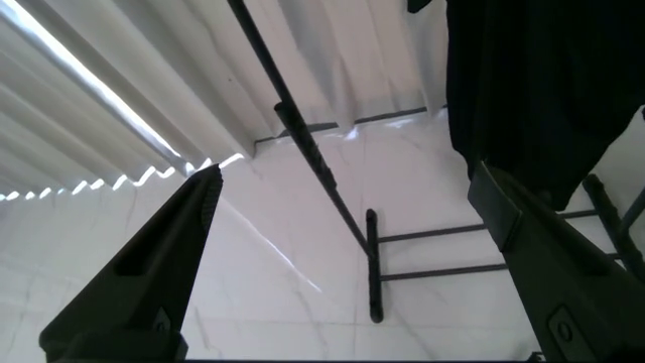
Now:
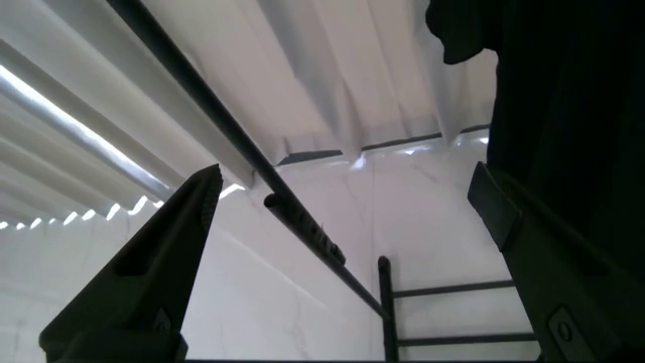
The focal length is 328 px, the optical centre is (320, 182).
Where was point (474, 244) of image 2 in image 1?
[451, 198]
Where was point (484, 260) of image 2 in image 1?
[457, 210]
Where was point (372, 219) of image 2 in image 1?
[362, 180]
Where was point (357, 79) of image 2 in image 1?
[352, 54]
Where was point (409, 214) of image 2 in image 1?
[395, 175]
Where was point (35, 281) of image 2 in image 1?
[45, 244]
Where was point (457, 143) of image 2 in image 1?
[439, 116]
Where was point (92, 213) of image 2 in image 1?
[100, 182]
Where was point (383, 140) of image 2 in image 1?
[374, 114]
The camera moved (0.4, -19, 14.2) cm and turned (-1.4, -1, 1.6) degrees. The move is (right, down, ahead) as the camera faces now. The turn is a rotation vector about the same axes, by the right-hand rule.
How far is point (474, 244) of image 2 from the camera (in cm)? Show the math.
Match in image 1: (451, 198)
Lens distortion: small
With the camera's turn undone = (451, 198) rotated by (1.4, 1, -1.6) degrees = (458, 186)
Disparity in y = 186 − 244 = -58 px
Pixels from centre = 186 − 182 = 4 px
Depth = (focal length × move down − pixels from centre × move ahead) / disparity = (328 × (-19) − 4 × 14.2) / (-58) = (-6232 − 56.8) / (-58) = -6288.8 / (-58) = 108.4 cm
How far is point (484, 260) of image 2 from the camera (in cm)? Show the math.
Match in image 1: (457, 210)
Lens distortion: small
With the camera's turn undone = (457, 210) rotated by (1.4, 1, -1.6) degrees = (464, 198)
Disparity in y = 198 − 260 = -62 px
Pixels from centre = 198 − 182 = 16 px
Depth = (focal length × move down − pixels from centre × move ahead) / disparity = (328 × (-19) − 16 × 14.2) / (-62) = (-6232 − 227.2) / (-62) = -6459.2 / (-62) = 104.2 cm
